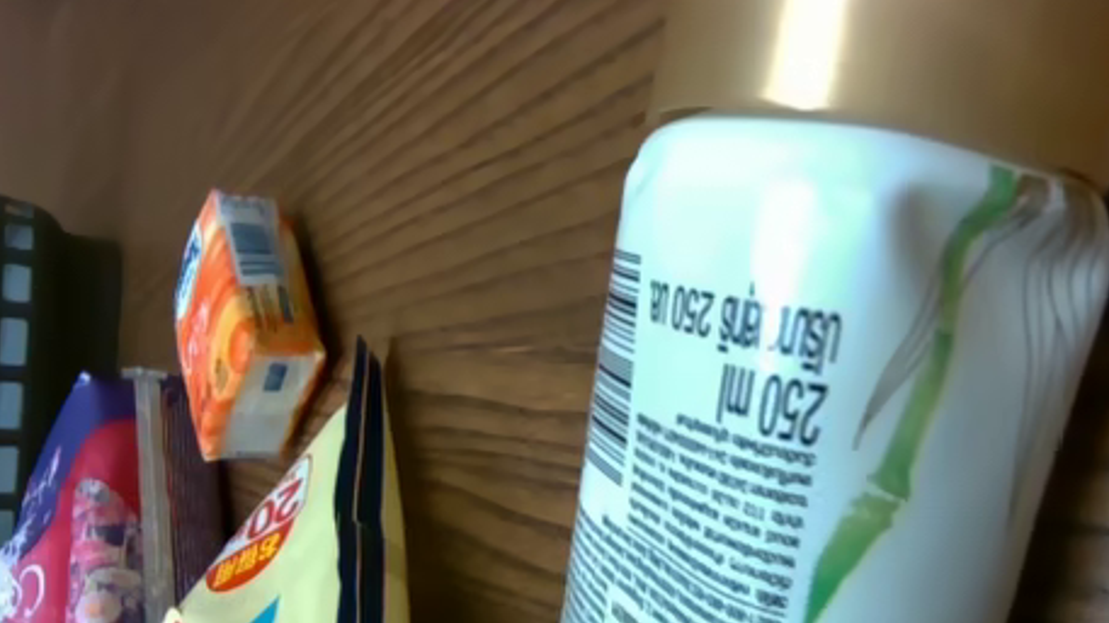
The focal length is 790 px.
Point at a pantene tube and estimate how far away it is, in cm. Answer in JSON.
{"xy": [862, 267], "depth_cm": 6.4}
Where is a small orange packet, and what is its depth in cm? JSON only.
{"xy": [251, 352], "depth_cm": 22.2}
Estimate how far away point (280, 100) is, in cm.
28.1
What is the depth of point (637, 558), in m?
0.08
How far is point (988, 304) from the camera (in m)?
0.07
